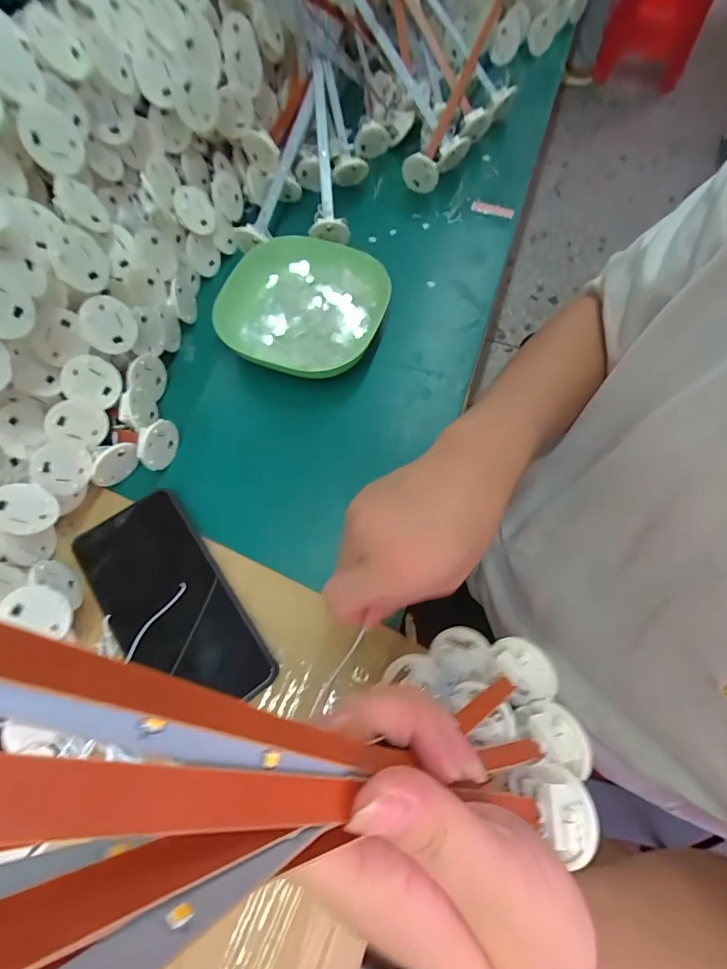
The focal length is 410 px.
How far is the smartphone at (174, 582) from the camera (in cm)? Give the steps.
Opposite edges: (132, 504), (250, 700)
Physical span parallel to the image plane ~ 15.5 cm
Span in the image = sqrt((250 - 132)**2 + (700 - 504)**2) = 229 px
Depth = focal length * physical span / span in the image = 410 * 15.5 / 229 = 27.8 cm
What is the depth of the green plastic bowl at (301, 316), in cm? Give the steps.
Opposite edges: (213, 306), (388, 306)
Physical span parallel to the image plane ~ 16.0 cm
Span in the image = 388 - 213 = 175 px
Depth = focal length * physical span / span in the image = 410 * 16.0 / 175 = 37.5 cm
